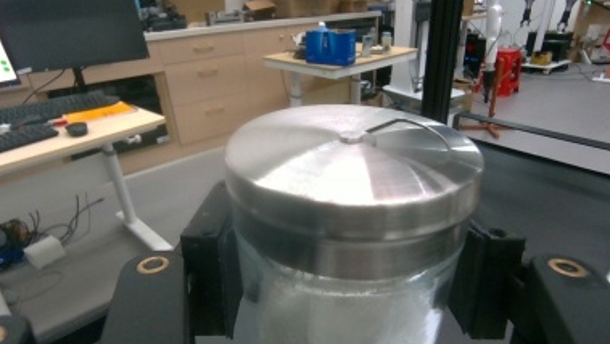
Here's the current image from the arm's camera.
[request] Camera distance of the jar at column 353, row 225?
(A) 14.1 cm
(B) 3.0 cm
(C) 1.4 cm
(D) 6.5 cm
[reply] D
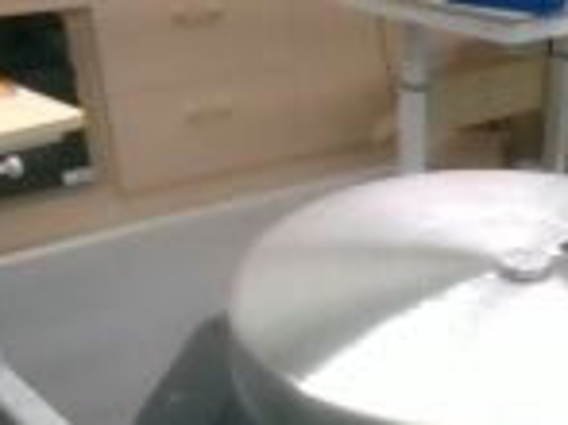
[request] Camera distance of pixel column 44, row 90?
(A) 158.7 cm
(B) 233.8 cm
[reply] B
